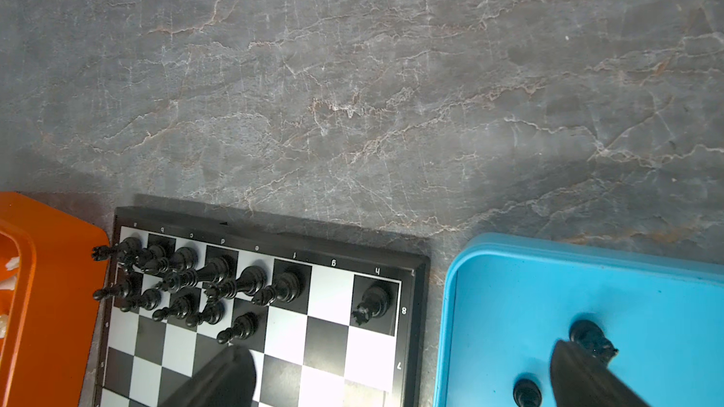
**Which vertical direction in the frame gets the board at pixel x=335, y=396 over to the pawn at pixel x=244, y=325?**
up

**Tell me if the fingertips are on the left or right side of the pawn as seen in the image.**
right

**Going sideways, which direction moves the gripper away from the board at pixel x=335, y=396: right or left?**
right

